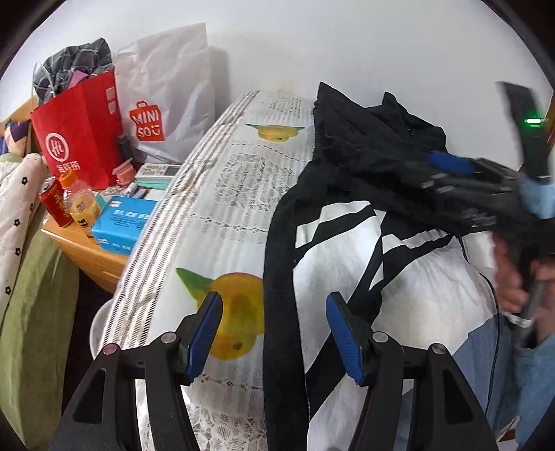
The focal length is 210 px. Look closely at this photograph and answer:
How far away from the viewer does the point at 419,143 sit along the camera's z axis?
15.07 inches

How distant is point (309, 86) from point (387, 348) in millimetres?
502

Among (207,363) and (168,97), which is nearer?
(207,363)

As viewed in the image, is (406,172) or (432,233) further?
(432,233)

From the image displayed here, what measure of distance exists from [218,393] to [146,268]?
0.103 meters

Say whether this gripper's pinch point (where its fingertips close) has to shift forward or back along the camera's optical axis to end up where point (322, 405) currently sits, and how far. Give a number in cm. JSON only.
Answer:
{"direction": "back", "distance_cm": 4.1}

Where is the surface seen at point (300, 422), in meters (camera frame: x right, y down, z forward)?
(0.014, 0.104, 0.089)

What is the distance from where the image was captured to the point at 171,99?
316 mm

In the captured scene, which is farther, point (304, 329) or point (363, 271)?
point (363, 271)

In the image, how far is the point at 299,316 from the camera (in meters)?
0.130

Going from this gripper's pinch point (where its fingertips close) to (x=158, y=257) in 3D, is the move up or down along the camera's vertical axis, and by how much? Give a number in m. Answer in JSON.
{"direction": "up", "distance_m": 0.022}

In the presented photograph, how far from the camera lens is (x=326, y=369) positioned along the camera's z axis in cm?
10.9

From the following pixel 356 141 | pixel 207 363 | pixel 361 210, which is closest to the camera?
pixel 207 363

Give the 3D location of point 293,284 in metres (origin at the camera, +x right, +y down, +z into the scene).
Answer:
(0.012, 0.030, 0.143)

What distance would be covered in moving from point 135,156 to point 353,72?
54.2 cm

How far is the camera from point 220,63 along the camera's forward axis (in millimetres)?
348

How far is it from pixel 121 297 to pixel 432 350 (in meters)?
0.190

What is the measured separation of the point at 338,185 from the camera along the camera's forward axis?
7.52 inches

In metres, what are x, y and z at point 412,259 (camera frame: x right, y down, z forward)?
(0.121, 0.016, 0.159)

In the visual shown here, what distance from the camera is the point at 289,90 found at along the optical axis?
0.395m

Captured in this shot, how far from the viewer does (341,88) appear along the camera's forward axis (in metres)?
0.375

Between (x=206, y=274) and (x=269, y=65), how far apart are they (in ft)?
1.502

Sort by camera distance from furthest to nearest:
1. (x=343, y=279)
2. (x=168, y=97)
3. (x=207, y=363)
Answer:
(x=168, y=97), (x=343, y=279), (x=207, y=363)

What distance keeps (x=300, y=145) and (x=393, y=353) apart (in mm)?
260

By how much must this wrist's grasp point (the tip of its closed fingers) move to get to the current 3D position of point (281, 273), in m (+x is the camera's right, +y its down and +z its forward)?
(0.005, -0.012, 0.017)

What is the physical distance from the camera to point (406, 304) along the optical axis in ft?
0.456

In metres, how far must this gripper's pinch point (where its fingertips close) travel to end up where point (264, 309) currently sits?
0.016
